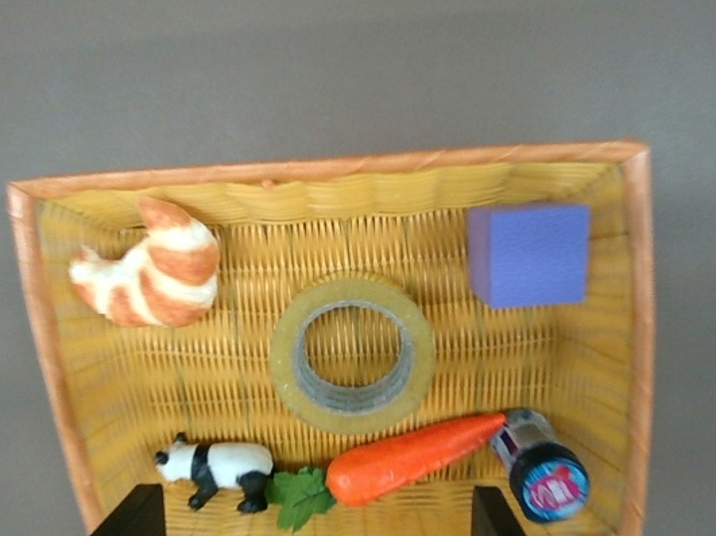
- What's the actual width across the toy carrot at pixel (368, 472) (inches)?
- around 1.3 in
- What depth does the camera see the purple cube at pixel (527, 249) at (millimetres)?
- around 325 mm
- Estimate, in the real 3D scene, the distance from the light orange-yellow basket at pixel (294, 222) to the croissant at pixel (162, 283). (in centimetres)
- around 10.4 cm
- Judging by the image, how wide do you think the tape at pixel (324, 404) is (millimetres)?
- around 111 mm
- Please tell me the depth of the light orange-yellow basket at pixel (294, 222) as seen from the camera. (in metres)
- around 0.384 m
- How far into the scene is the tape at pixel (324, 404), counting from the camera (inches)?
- around 14.5 in
